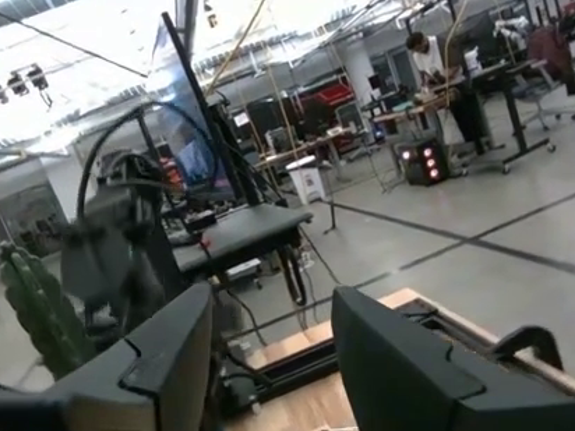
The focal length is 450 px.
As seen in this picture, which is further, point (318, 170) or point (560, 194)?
point (318, 170)

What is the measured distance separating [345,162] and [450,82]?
1.465m

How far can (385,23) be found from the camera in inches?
213.64

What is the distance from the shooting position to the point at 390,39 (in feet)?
17.958

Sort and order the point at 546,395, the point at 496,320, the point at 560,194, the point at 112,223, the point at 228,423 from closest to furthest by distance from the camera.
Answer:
1. the point at 546,395
2. the point at 112,223
3. the point at 228,423
4. the point at 496,320
5. the point at 560,194

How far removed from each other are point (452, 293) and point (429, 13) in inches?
144.44

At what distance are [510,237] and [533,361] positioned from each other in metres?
2.938

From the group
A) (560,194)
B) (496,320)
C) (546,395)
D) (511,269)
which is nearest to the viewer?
(546,395)

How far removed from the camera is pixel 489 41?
4.832 meters

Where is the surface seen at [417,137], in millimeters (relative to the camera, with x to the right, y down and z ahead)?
(1445, -878, 5346)

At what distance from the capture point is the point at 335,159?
5602 millimetres

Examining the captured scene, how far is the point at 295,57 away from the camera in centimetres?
521.4

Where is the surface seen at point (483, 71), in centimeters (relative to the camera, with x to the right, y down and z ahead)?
(191.5, -142.0, 477.4)

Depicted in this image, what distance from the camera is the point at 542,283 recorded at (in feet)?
8.407

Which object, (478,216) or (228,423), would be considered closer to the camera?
(228,423)

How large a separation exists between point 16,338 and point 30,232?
3.905ft

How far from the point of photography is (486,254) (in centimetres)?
315.5

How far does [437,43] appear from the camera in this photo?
16.286ft

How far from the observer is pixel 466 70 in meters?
4.822

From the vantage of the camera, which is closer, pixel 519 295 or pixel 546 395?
pixel 546 395

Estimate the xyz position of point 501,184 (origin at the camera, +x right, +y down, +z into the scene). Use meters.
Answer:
(1.935, -0.277, 4.413)

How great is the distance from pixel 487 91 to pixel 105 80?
13.100ft

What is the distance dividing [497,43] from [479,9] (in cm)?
52.3
